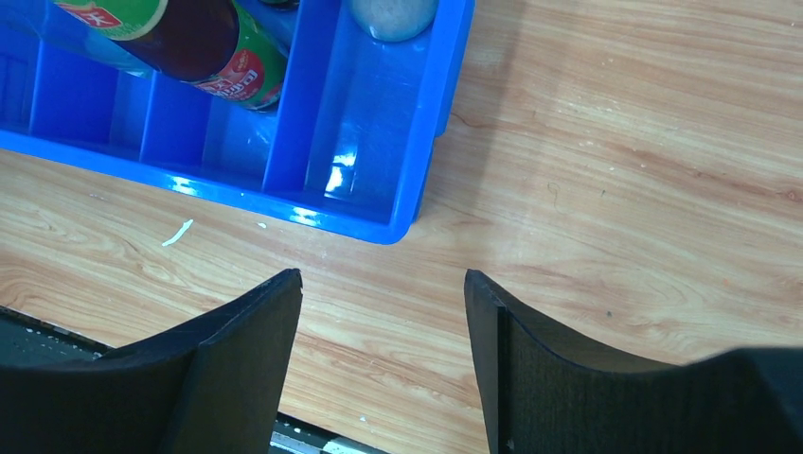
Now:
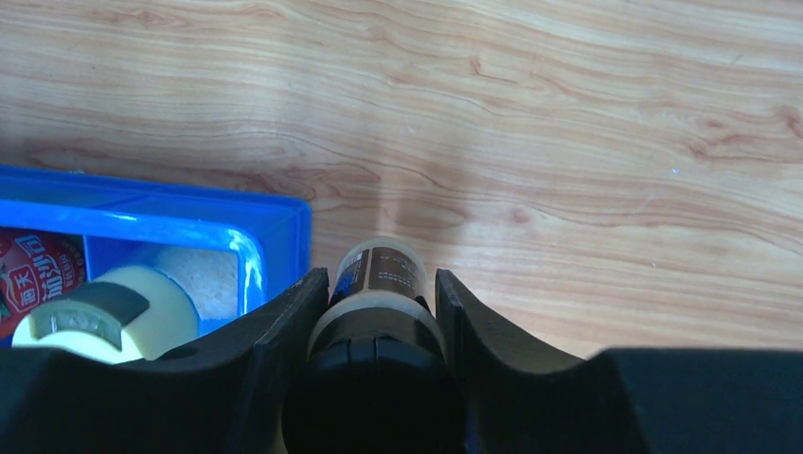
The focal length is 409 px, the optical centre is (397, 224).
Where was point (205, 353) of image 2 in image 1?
on the gripper
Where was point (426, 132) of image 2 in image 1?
out of view
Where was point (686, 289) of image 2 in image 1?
out of view
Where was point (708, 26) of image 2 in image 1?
out of view
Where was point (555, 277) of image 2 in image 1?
[692, 34]
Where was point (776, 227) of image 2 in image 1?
out of view
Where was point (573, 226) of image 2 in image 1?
out of view
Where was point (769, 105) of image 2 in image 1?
out of view
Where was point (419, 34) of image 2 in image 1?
out of view
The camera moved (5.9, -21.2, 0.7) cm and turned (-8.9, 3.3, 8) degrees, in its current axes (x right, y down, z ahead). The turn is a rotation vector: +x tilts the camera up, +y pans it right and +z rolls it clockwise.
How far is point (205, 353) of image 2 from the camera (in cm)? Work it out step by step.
In image 1: it moves with the camera, so can't triangulate
Depth by eye: about 7.4 cm
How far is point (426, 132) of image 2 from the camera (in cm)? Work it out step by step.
In image 1: out of view, so can't triangulate
Depth by eye: about 21.8 cm
